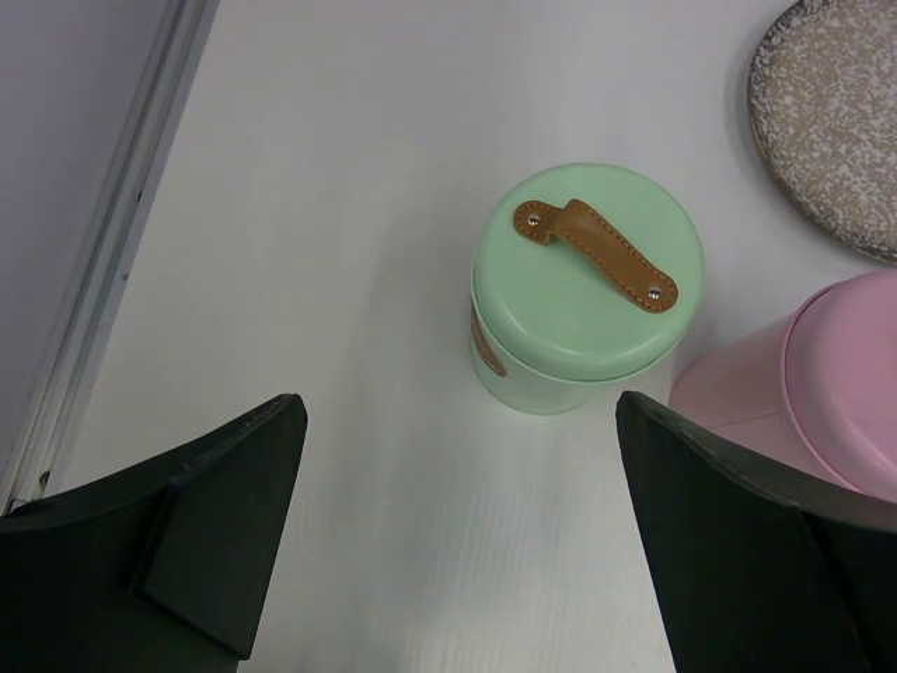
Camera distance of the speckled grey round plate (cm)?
45.3 cm.
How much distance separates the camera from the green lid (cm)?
24.4 cm.
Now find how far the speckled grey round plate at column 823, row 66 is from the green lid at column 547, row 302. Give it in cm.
40.0 cm.
